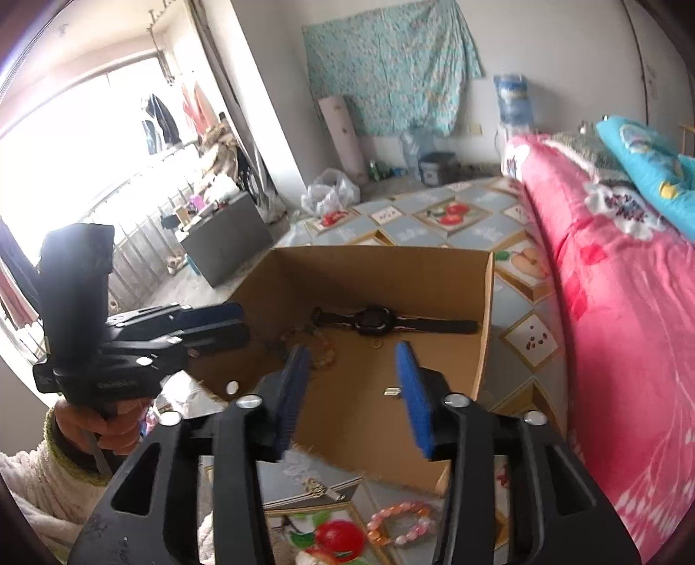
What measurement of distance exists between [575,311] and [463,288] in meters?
0.179

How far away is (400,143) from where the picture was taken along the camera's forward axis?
186.1 centimetres

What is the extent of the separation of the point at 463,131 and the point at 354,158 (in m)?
0.899

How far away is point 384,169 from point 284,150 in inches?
32.85

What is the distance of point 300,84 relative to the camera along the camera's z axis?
1.654 m

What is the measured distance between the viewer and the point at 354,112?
1.840 meters

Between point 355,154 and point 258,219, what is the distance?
931 mm

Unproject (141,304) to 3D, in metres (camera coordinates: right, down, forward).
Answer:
(-2.009, 0.182, 1.918)

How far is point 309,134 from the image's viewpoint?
72.16 inches

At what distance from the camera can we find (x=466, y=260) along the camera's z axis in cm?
25.2

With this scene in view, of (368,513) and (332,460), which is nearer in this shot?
(368,513)

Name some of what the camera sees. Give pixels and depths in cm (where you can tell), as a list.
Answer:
- fruit-patterned counter (439, 226): 49.0 cm
- watch (374, 322): 34.1 cm
- small metal clasp (324, 491): 20.8 cm
- pink bead bracelet (402, 524)
- open cardboard box (485, 313)

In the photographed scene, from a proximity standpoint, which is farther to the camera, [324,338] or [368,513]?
[324,338]

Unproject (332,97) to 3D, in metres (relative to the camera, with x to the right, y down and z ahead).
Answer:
(-0.166, -1.417, 1.647)

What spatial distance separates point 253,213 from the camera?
162.0 centimetres

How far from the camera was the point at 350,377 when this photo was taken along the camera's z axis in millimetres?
307

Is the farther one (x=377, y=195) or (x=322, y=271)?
(x=377, y=195)

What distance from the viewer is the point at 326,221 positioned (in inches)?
25.29
